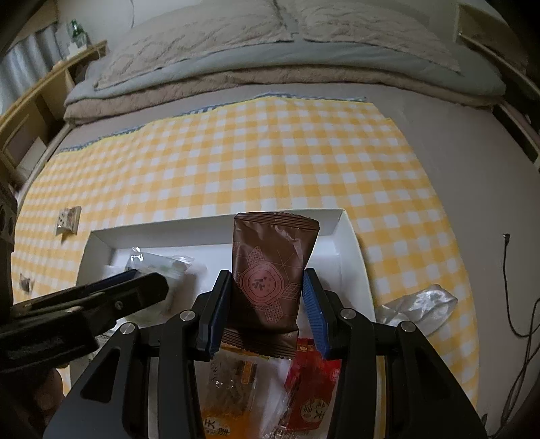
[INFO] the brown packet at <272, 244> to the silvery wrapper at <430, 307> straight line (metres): 0.20
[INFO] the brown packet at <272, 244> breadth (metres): 0.04
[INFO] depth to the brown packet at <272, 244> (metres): 0.11
